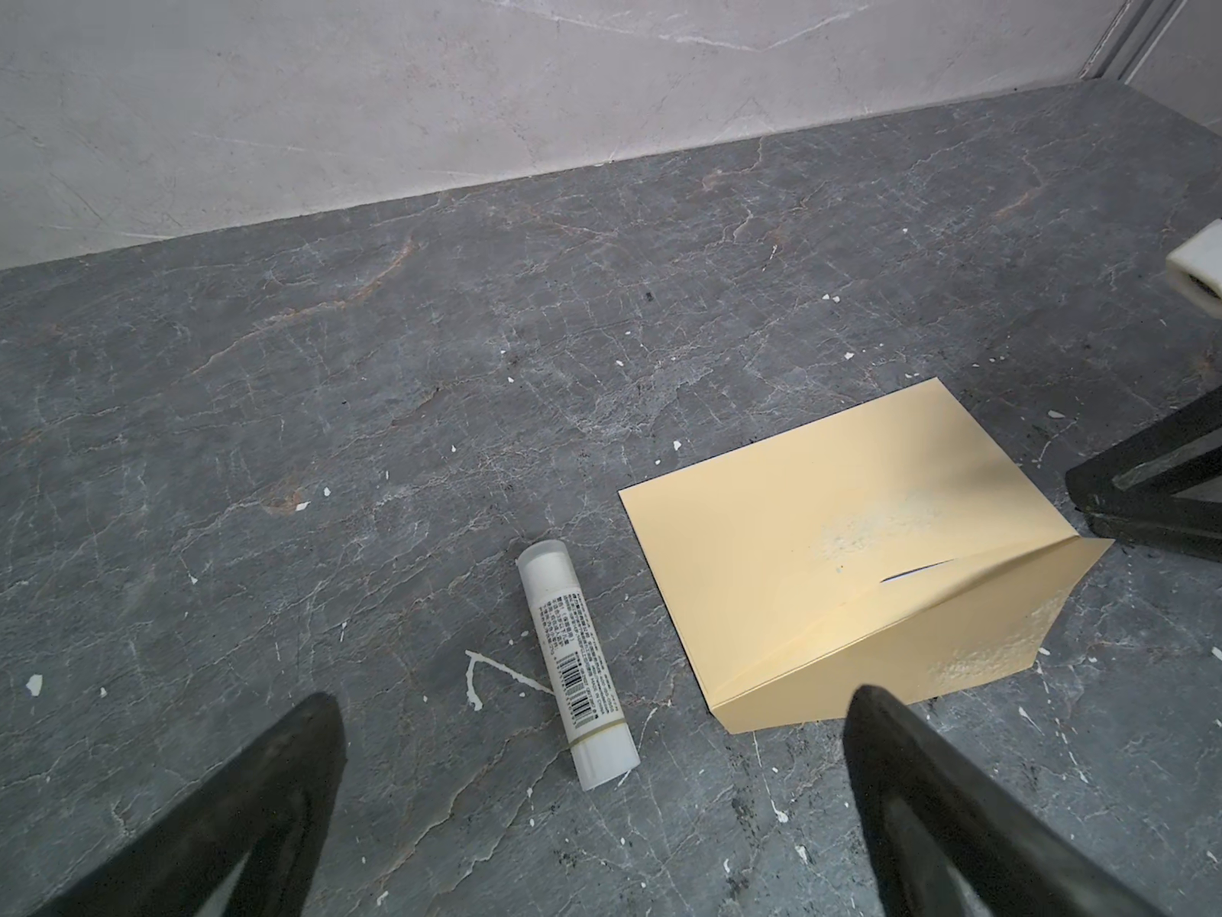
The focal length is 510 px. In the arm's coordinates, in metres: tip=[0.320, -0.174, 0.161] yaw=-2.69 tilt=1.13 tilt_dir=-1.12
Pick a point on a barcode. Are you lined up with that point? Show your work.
Barcode: pixel (577, 695)
Where the gripper would land if it went straight down: (594, 802)
Offset right in the image ≈ -0.007 m
Offset up in the image ≈ 0.032 m
Image right, in the arm's axes = (cos(yaw), sin(yaw)) = (cos(-2.69), sin(-2.69)) = (-0.900, -0.436)
Image up, in the arm's axes = (-sin(yaw), cos(yaw)) = (0.436, -0.900)
Move = offset right * image right + offset up * image up = -0.007 * (-0.900, -0.436) + 0.032 * (0.436, -0.900) = (0.020, -0.026) m
Target = tip + move = (0.320, -0.174) + (0.020, -0.026) = (0.340, -0.200) m
Length of the move = sqrt(0.020^2 + (-0.026)^2) = 0.033 m
Lined up (within 0.02 m)? 0.033 >= 0.02, so no
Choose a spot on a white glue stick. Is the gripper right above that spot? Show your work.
White glue stick: pixel (602, 746)
Where the gripper would land if it went straight down: (594, 802)
Offset right in the image ≈ 0.004 m
Offset up in the image ≈ 0.015 m
Image right, in the arm's axes = (cos(yaw), sin(yaw)) = (cos(-2.69), sin(-2.69)) = (-0.900, -0.436)
Image up, in the arm's axes = (-sin(yaw), cos(yaw)) = (0.436, -0.900)
Move = offset right * image right + offset up * image up = 0.004 * (-0.900, -0.436) + 0.015 * (0.436, -0.900) = (0.003, -0.015) m
Target = tip + move = (0.320, -0.174) + (0.003, -0.015) = (0.323, -0.189) m
Length of the move = sqrt(0.003^2 + (-0.015)^2) = 0.015 m
Lined up (within 0.02 m)? 0.015 < 0.02, so yes
